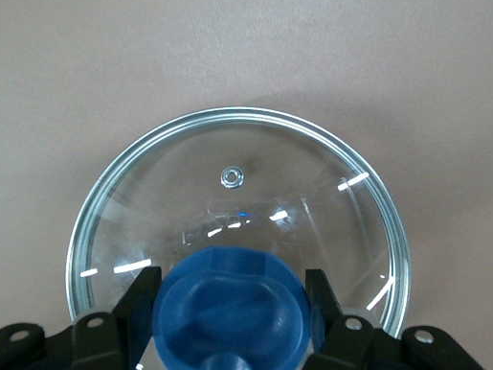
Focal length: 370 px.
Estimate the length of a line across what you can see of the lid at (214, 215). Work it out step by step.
True size ≈ 16.2 cm
Opposite edges: (82, 208), (401, 225)
Apparent size = √((401 − 82)² + (225 − 208)²) = 319 px
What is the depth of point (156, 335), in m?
0.140
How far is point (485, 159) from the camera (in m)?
0.222
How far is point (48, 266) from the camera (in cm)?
22.8
